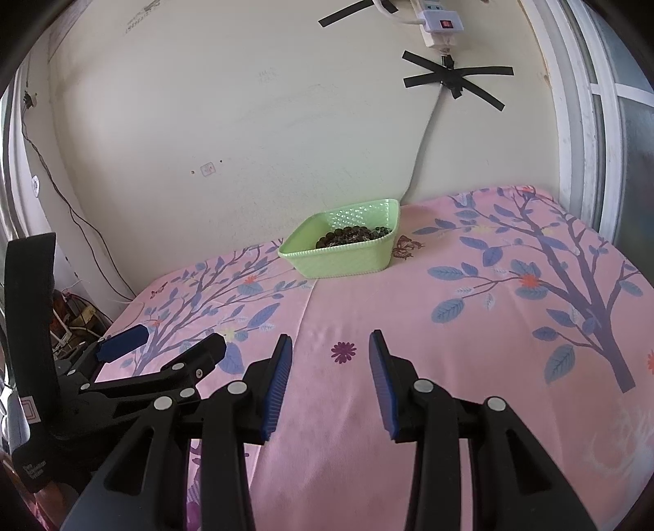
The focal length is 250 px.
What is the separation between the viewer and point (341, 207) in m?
0.452

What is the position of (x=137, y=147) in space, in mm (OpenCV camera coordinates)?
(-461, -317, 411)

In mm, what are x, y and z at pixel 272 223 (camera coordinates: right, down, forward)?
(-120, -117, 516)

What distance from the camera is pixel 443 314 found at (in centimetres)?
23.3

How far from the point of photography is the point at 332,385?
212mm

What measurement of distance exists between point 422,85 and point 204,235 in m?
0.564

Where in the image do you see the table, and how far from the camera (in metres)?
(449, 294), 0.253 metres

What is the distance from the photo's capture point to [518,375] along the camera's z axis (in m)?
0.150

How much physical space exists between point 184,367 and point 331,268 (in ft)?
0.838

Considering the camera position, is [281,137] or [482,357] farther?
[281,137]

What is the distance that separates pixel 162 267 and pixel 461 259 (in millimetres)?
739

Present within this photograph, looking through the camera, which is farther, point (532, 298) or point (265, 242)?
point (265, 242)

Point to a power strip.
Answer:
[440,22]

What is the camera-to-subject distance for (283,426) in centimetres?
19.0

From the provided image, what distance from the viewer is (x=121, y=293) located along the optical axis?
0.646 meters

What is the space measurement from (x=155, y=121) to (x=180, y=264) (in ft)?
1.281

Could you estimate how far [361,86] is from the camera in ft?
1.091

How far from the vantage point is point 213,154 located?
1.400 feet

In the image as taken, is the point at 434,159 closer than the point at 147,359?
No
